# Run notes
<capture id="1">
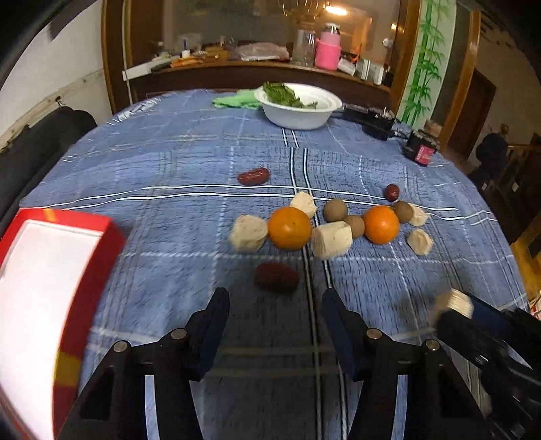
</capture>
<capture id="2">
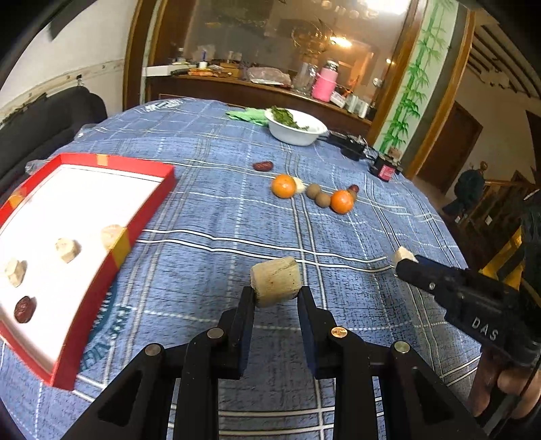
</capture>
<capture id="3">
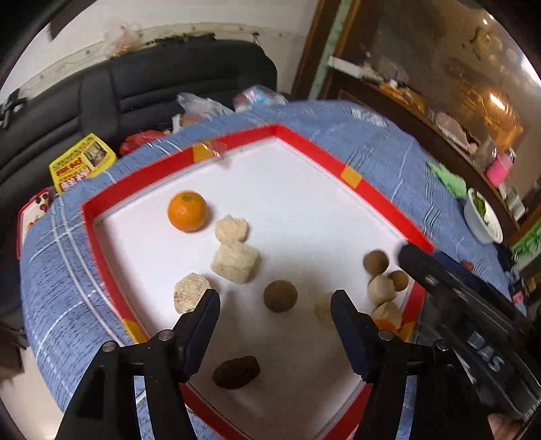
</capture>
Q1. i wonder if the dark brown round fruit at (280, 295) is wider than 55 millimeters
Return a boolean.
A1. False

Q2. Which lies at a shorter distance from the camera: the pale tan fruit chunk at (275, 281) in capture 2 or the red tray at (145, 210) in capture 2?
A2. pale tan fruit chunk

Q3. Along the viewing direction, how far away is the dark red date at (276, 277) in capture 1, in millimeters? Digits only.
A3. 136

